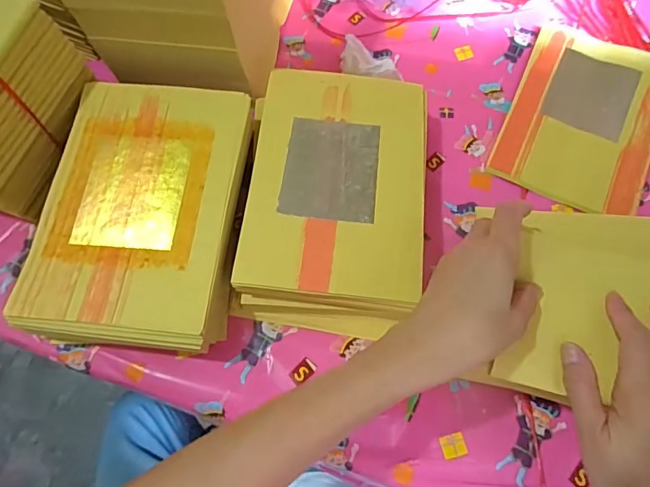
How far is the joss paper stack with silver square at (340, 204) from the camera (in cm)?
44.7
